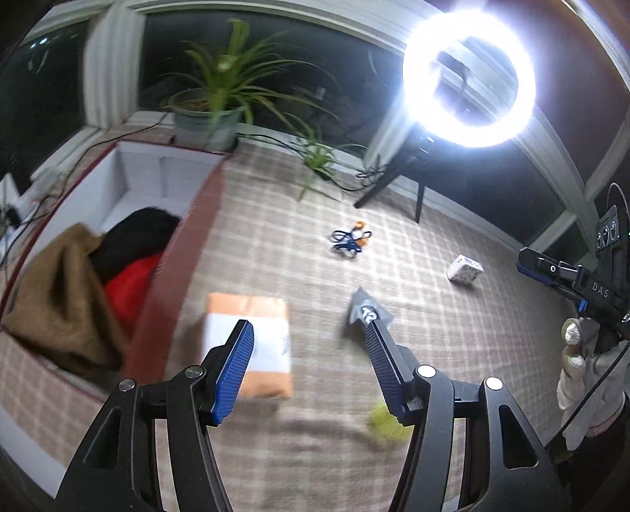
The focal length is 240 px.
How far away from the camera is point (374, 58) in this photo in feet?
1.182

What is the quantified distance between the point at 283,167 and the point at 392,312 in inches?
14.04

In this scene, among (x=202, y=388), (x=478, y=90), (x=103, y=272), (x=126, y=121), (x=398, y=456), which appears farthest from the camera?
(x=126, y=121)

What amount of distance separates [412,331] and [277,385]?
239 millimetres

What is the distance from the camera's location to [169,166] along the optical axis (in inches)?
11.45

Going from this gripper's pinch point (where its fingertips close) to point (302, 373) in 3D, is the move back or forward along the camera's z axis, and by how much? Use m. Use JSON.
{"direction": "forward", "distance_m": 0.133}

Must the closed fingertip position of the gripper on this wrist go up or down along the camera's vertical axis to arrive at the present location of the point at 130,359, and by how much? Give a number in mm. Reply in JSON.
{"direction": "down", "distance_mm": 32}

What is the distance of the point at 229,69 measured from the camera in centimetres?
30.4

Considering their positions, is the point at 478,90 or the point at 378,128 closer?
the point at 478,90

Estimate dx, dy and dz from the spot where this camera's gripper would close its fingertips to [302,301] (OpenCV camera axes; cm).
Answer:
(-1.1, 1.6, 18.9)

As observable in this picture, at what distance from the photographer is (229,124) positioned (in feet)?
1.208

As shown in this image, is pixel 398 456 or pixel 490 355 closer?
pixel 398 456

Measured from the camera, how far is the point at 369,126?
1.655 feet

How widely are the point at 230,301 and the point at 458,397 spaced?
0.221 meters

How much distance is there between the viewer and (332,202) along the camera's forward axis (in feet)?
1.524

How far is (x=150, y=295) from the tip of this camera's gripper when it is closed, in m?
0.123

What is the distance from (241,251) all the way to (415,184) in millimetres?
525

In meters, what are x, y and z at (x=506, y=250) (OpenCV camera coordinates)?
(0.751, -0.046, 0.709)

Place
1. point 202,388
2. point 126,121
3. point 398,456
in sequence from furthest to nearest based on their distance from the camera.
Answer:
1. point 126,121
2. point 398,456
3. point 202,388

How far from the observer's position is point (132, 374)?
12.2 centimetres

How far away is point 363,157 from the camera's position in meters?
0.574

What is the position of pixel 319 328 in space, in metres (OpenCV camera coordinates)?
(0.011, 0.084, 0.305)

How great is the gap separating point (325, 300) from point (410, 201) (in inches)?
16.04

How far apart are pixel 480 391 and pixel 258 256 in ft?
1.021

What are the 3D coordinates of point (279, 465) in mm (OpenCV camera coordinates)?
(-34, 215, 190)

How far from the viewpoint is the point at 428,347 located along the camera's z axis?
0.339 metres

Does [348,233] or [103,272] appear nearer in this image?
[103,272]
